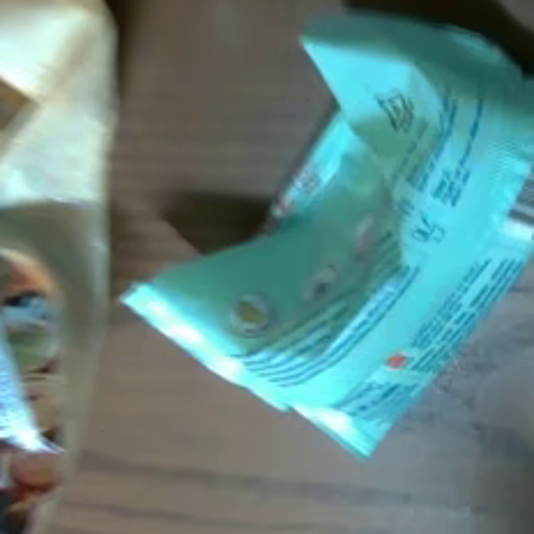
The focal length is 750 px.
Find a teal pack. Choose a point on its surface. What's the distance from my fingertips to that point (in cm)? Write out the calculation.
Where the fingertips would meet: at (337, 448), depth ≈ 9.5 cm
Teal pack: at (327, 311), depth ≈ 17.8 cm
Ahead = object depth - fingertip depth = 17.8 - 9.5 = 8.3 cm
Right of the fingertips ≈ -0.3 cm
Down from the fingertips ≈ -0.3 cm
Distance = sqrt(ahead^2 + right^2 + down^2) = sqrt(8.3^2 + (-0.3)^2 + (-0.3)^2) = 8.3 cm
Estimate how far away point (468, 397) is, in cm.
23.0
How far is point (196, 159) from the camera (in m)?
0.216
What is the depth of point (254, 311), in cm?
18.9
